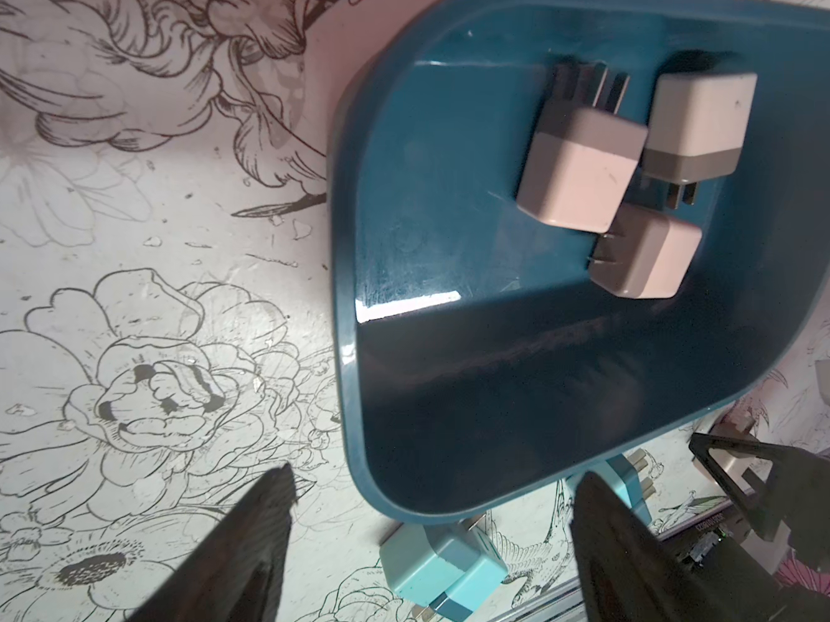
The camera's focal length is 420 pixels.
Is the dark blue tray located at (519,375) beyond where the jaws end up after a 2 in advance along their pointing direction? Yes.
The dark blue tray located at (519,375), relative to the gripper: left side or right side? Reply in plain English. Right, I think.
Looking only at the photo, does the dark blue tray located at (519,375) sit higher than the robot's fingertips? Yes.
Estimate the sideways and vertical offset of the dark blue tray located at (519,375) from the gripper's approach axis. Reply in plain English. Move the gripper 1.7 in right and 2.3 in down.
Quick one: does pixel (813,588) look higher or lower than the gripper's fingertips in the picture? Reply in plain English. Pixel (813,588) is lower in the picture.
